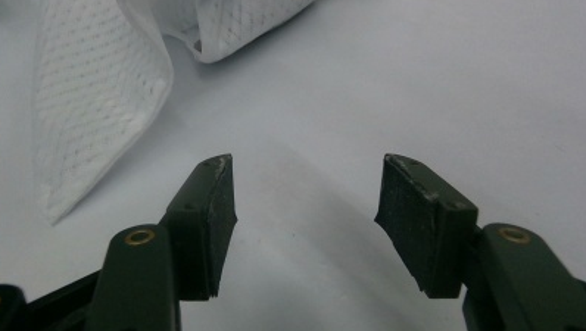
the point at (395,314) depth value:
11.5 centimeters
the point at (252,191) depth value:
14.7 centimeters
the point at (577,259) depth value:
11.5 centimeters
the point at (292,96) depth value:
17.1 centimeters
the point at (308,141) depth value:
15.6 centimeters
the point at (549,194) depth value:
12.8 centimeters
